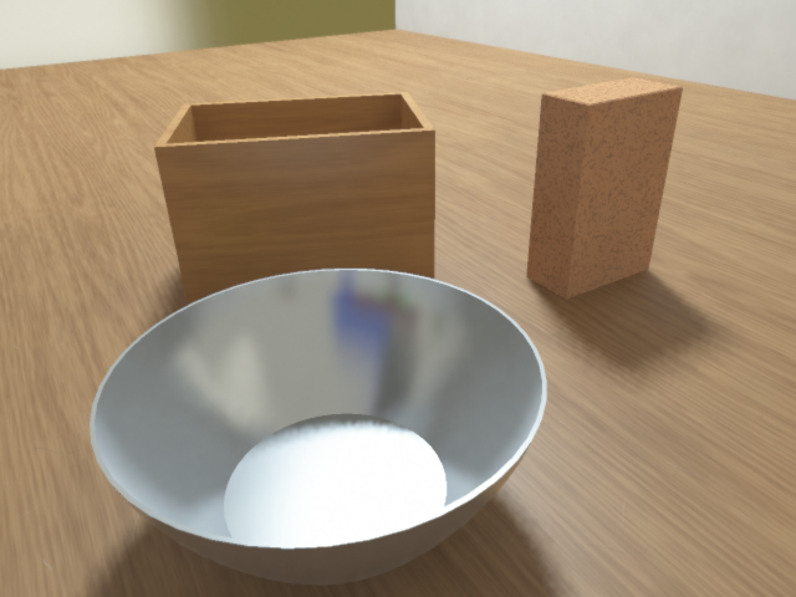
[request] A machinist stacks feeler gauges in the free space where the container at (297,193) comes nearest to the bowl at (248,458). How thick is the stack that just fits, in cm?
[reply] 8.4 cm
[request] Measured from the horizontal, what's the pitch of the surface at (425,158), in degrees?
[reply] 90 degrees
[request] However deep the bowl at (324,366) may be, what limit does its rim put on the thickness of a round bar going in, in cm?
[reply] 15.6 cm
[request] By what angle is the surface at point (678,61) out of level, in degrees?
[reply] 90 degrees
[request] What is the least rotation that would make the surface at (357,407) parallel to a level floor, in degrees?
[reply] 52 degrees
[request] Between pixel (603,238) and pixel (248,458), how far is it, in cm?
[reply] 24.5 cm
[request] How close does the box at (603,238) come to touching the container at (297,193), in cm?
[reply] 6.2 cm
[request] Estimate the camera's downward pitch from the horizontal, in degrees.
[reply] 29 degrees
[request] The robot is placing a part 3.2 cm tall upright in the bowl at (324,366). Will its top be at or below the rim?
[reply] yes
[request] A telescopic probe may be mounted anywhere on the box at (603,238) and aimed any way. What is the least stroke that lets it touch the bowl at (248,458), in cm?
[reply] 12.1 cm
